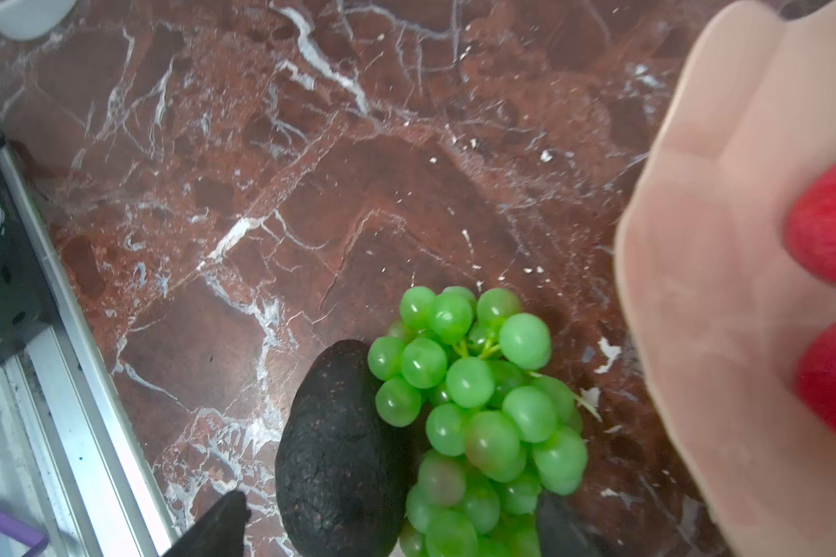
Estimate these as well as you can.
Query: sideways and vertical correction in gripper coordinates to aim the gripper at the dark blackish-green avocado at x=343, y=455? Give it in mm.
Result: 15 millimeters to the left; 21 millimeters down
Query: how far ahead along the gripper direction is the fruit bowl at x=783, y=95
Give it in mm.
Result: 108 millimeters
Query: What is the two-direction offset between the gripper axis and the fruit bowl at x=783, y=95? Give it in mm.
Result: 173 millimeters to the right; 97 millimeters up
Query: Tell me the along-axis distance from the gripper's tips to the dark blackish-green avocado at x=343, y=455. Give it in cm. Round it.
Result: 3 centimeters
